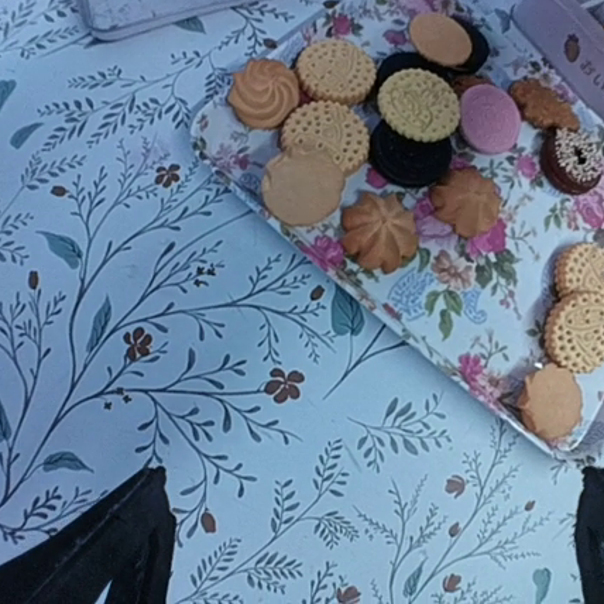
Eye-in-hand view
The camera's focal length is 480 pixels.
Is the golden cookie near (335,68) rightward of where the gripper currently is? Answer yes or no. no
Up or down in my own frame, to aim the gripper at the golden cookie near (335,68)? up
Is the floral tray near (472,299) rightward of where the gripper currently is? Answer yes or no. yes
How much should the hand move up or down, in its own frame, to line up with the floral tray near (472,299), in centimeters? 4.4 cm down
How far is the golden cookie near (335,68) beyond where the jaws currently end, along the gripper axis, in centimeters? 22.4 cm
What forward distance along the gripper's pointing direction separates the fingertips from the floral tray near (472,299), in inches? 6.4 in
